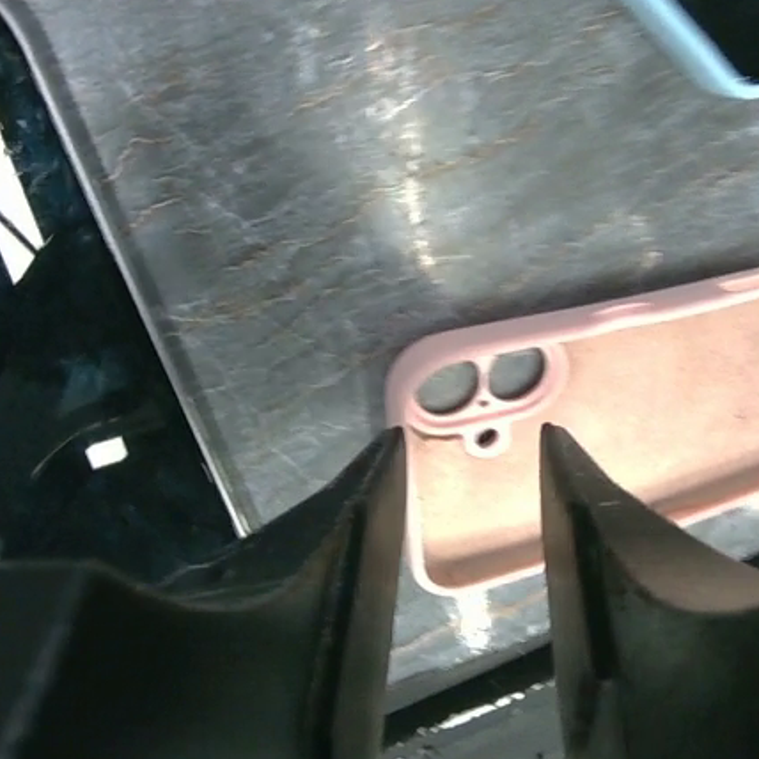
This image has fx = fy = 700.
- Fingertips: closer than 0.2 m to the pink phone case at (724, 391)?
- Yes
